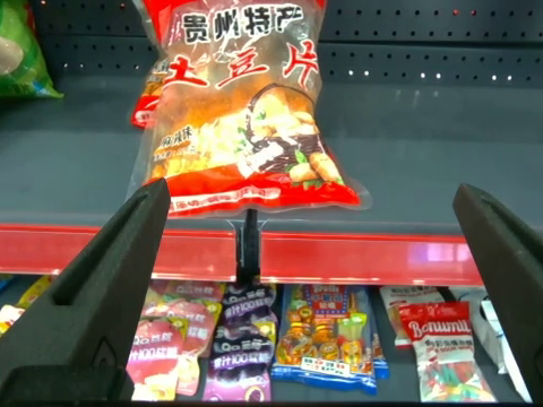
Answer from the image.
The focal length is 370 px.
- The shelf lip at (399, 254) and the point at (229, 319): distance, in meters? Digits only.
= 0.44
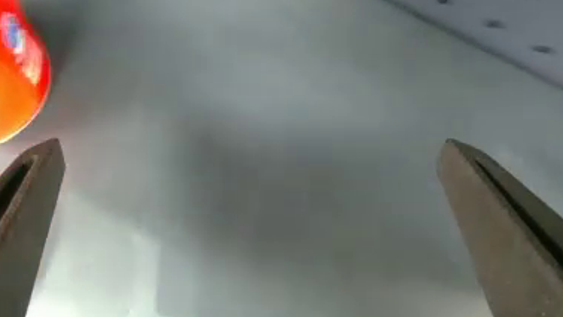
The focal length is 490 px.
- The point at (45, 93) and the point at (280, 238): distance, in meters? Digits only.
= 0.12
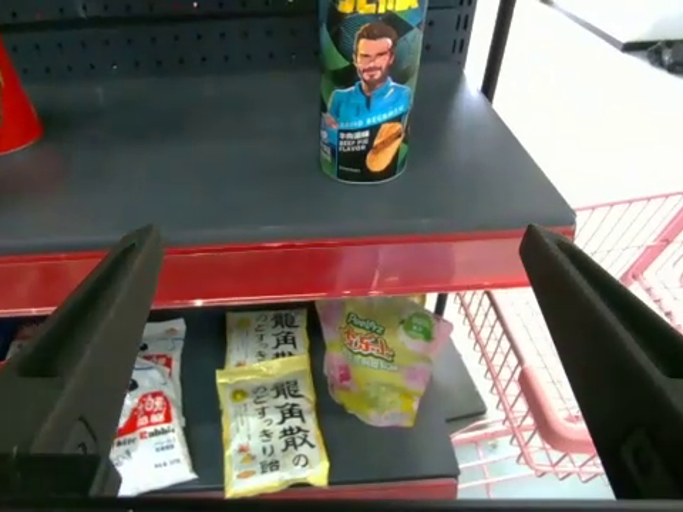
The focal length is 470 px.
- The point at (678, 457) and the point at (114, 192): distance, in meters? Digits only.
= 0.35
